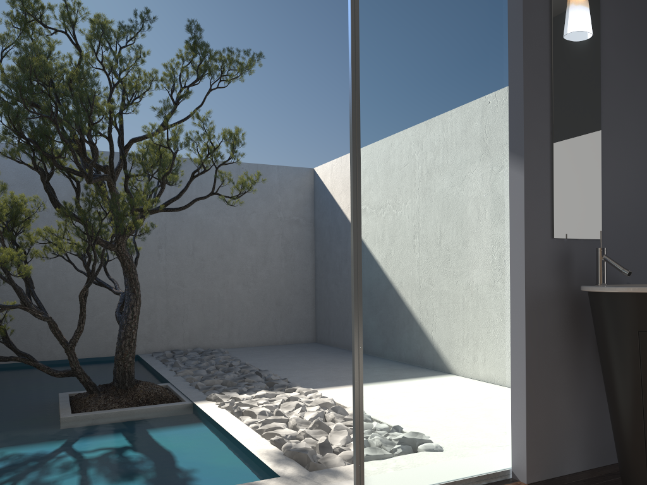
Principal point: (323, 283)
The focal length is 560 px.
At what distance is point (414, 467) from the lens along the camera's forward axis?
259 centimetres

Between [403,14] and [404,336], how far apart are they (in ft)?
4.83

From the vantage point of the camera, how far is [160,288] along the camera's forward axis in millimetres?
7801

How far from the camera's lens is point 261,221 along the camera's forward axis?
8445mm

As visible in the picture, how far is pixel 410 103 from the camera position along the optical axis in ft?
8.44

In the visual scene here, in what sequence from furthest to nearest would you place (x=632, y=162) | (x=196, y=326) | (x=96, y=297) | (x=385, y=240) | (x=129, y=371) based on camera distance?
(x=196, y=326)
(x=96, y=297)
(x=129, y=371)
(x=632, y=162)
(x=385, y=240)

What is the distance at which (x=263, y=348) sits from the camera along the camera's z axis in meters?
8.19

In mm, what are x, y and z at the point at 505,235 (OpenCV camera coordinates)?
(919, -239, 2829)

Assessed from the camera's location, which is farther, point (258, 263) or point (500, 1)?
point (258, 263)

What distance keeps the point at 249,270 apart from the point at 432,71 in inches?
237

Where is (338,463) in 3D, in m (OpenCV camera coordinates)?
(0.09, 0.99, 3.07)

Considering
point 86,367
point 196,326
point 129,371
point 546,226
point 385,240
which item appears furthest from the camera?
point 196,326

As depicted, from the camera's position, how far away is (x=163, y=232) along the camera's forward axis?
25.6ft

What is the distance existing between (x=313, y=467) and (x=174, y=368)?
3674mm

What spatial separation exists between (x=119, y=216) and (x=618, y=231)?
128 inches

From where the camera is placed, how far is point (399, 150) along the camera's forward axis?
2548 millimetres

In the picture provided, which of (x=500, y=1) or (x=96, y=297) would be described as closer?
(x=500, y=1)

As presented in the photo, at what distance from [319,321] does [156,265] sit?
2594 mm

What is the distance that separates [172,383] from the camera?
5511 mm

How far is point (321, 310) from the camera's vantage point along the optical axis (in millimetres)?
8654

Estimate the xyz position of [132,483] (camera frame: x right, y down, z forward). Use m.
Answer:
(-1.01, 1.06, 2.96)

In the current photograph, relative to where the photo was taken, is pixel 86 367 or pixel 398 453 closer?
pixel 398 453

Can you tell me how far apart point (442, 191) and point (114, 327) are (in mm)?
6024
